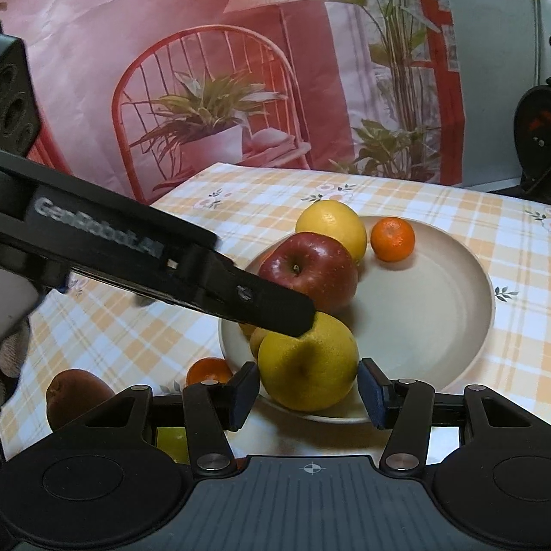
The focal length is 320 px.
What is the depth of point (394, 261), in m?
0.26
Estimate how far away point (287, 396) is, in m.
0.14
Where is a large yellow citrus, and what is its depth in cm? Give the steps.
Position in the image: (329, 218)
Edge pixels: (304, 210), (367, 242)
Span in the image = √((367 - 304)² + (242 - 210)²) = 71 px
True span ≈ 5.7 cm
Depth = focal length · true span / span in the image = 320 · 5.7 / 71 = 25.7 cm
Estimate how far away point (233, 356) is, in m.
0.21
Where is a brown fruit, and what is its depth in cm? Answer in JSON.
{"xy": [73, 393], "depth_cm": 16.8}
